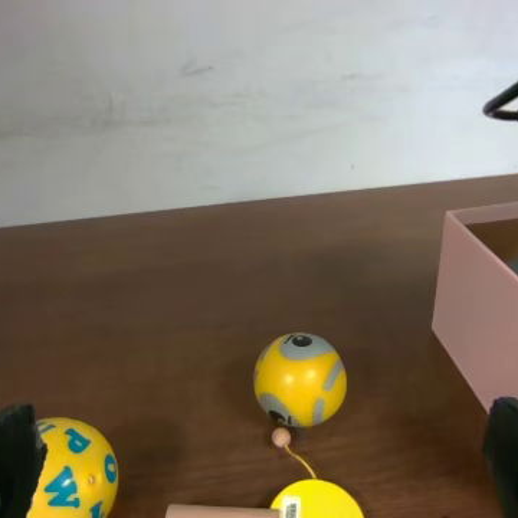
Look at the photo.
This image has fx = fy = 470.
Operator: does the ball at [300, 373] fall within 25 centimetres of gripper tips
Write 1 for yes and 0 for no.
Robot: 1
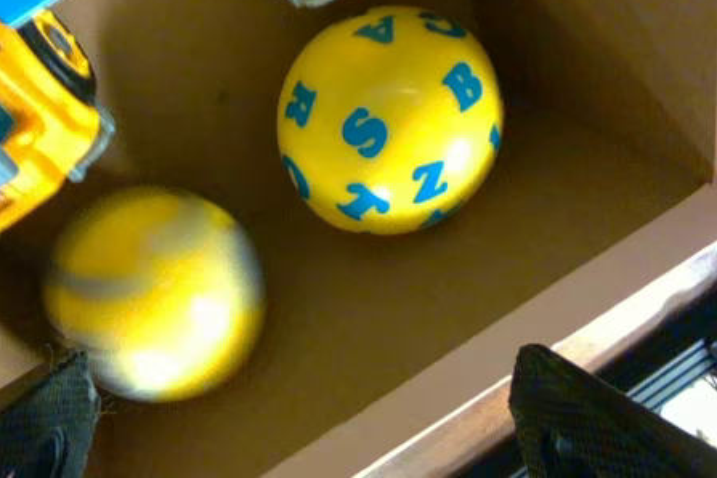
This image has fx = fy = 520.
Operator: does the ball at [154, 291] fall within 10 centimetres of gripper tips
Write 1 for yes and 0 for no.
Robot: 1
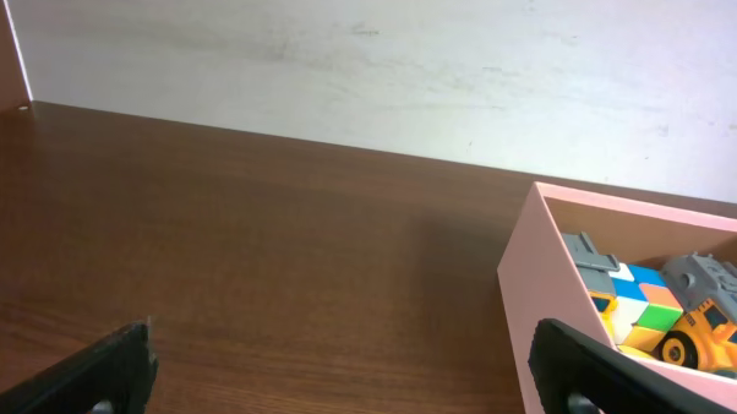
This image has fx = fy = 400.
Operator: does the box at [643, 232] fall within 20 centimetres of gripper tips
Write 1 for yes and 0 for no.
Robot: 0
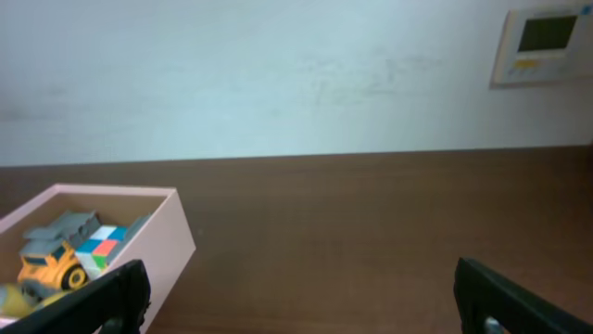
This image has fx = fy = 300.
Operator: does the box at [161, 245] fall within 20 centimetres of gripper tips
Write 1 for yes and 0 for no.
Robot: 0
